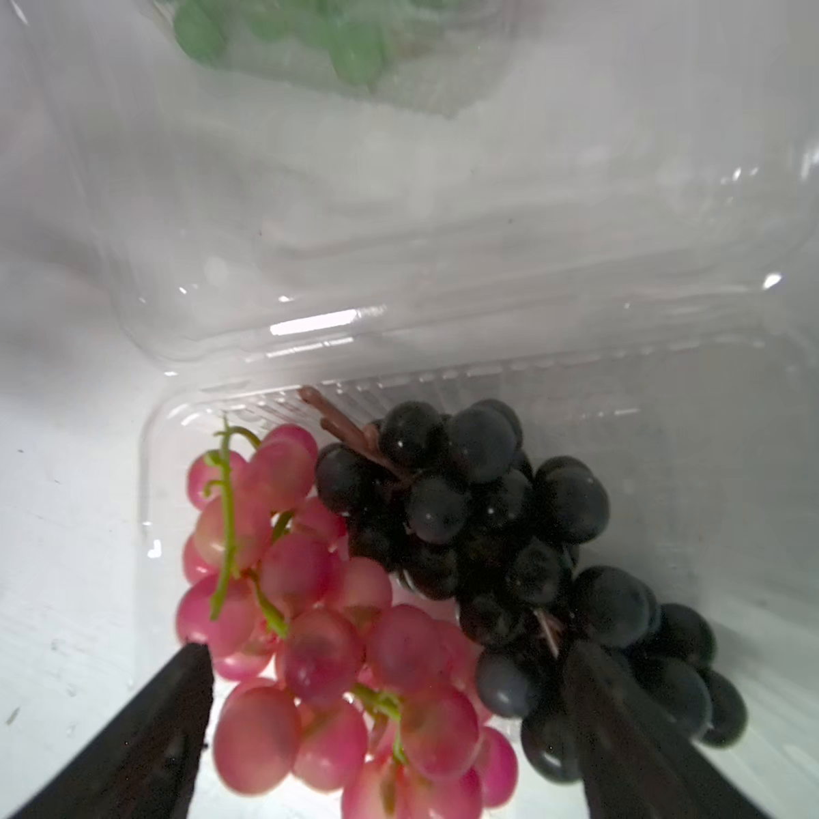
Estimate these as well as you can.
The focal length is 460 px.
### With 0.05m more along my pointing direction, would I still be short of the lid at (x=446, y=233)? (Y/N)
Y

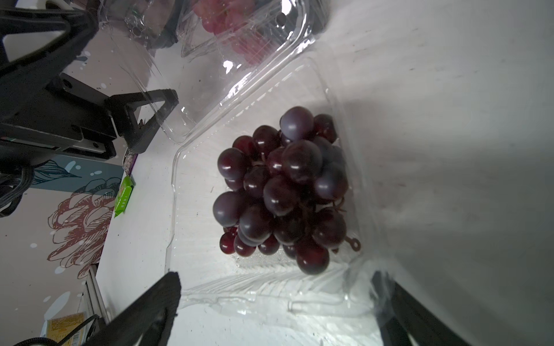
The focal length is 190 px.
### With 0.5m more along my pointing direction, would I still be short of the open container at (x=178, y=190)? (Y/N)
N

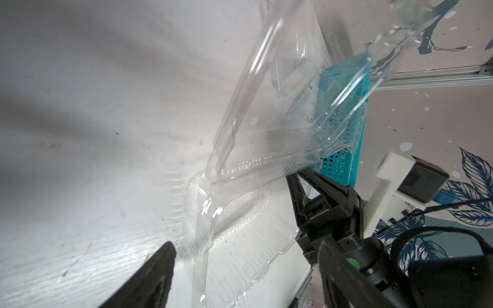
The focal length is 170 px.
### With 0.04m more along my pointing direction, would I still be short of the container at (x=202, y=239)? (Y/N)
Y

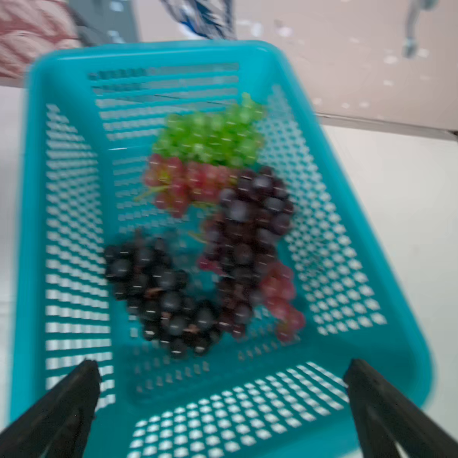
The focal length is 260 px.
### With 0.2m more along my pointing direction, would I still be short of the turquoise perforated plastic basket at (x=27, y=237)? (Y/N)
N

